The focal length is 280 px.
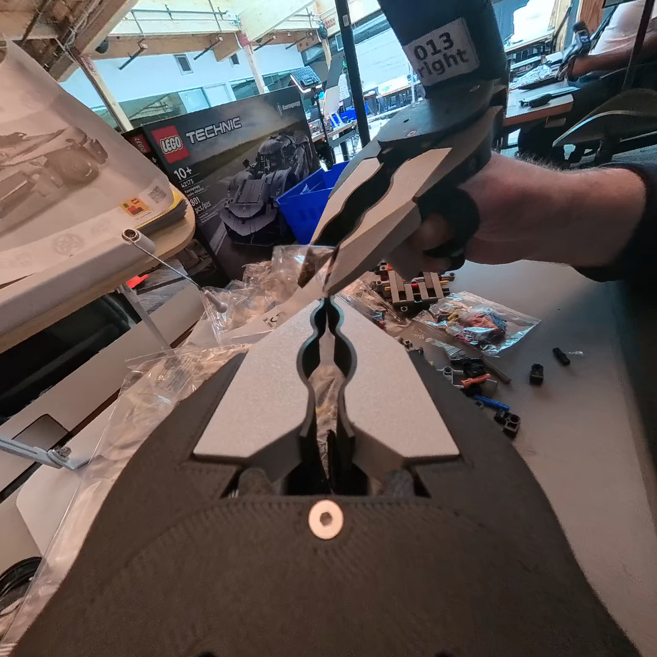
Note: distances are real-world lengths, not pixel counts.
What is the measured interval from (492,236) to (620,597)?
20.1cm

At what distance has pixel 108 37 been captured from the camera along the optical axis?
4.840 m

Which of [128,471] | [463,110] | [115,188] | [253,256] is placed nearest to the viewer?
[128,471]

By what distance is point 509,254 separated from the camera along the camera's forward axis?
0.211m

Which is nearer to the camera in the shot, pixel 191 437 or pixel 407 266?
pixel 191 437

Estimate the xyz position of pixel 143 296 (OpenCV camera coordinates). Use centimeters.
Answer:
(-185.7, -31.8, 277.3)

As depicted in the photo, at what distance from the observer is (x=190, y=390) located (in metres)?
0.296

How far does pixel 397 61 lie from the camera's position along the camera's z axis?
4.369 m

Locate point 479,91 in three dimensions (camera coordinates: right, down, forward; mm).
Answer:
(86, -134, 156)

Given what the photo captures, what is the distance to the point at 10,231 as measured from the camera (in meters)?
0.197

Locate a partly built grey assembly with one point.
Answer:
(416, 287)

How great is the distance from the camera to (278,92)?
54.1 centimetres

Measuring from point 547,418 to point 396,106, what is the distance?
587.5 centimetres

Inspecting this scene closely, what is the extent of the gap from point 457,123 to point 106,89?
24.391ft

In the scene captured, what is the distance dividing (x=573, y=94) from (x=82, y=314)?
7.173ft

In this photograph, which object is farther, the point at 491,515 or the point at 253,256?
the point at 253,256

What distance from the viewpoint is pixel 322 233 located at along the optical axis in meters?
0.166

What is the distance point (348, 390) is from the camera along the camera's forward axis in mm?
80
